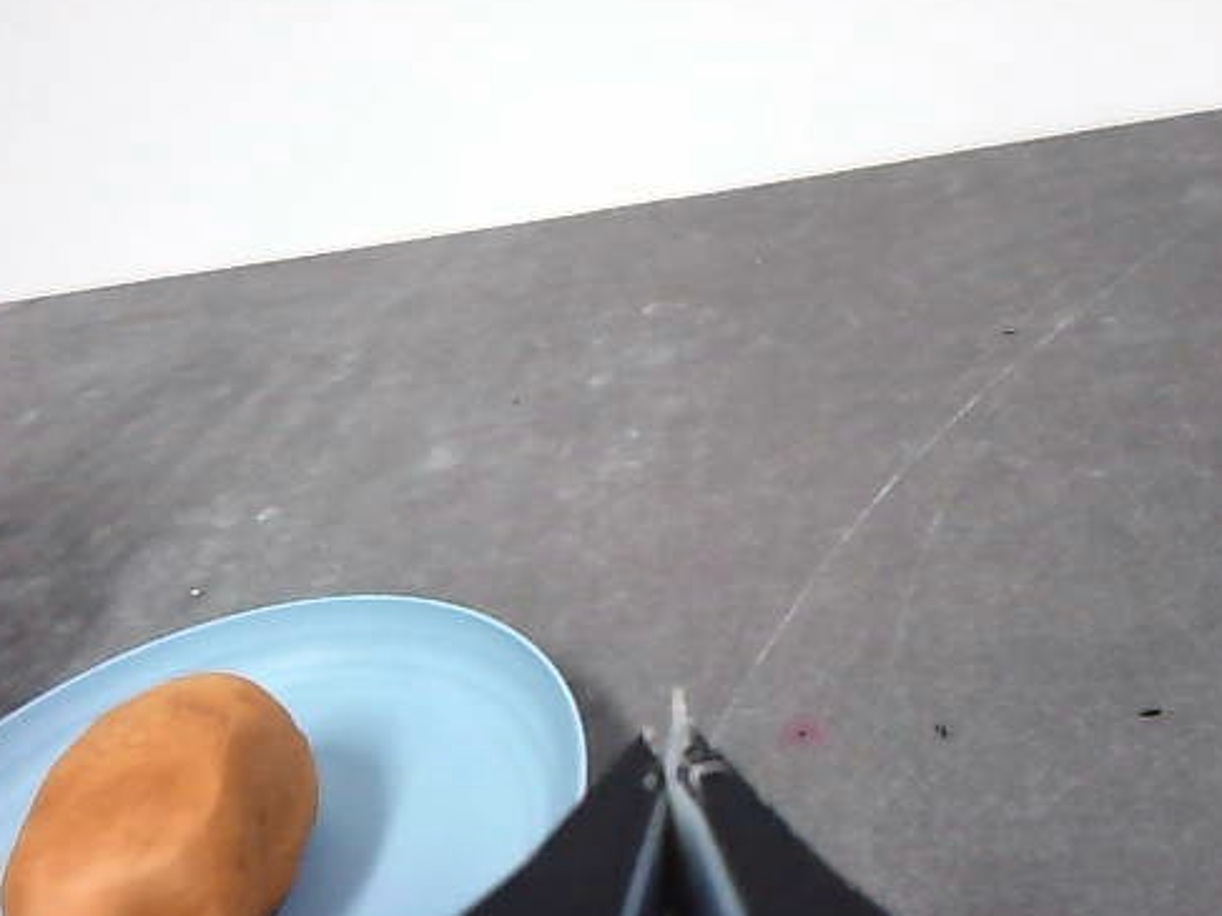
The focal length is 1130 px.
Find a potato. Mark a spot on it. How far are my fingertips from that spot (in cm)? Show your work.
Where the fingertips would meet: pixel (671, 759), depth ≈ 13.4 cm
Potato: pixel (164, 831), depth ≈ 24.2 cm
Ahead = object depth - fingertip depth = 24.2 - 13.4 = 10.8 cm
Right of the fingertips ≈ -10.8 cm
Down from the fingertips ≈ 3.6 cm
Straight-line distance = √(ahead² + right² + down²) = √(10.8² + (-10.8)² + 3.6²) = 15.7 cm
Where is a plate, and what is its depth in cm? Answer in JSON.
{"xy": [437, 718], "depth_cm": 33.6}
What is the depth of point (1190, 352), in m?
0.450
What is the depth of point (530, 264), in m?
0.695
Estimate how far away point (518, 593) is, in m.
0.395
